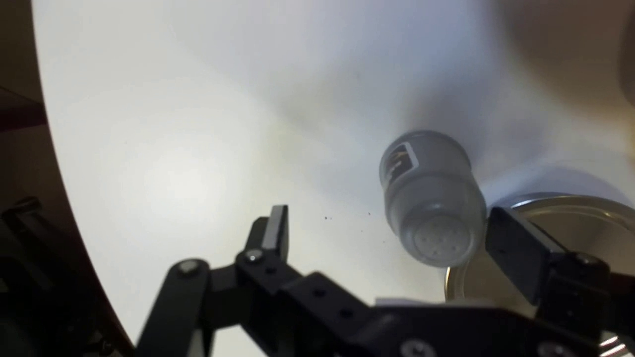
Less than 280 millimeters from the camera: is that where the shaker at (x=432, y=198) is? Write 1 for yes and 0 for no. 1
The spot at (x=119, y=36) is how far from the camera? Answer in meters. 0.208 meters.
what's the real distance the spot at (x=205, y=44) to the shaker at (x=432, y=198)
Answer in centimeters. 14.7 centimeters.
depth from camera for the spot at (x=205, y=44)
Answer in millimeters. 200 millimeters.
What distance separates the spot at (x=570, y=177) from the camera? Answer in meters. 0.188 meters.
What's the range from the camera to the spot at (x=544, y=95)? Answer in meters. 0.176 meters.
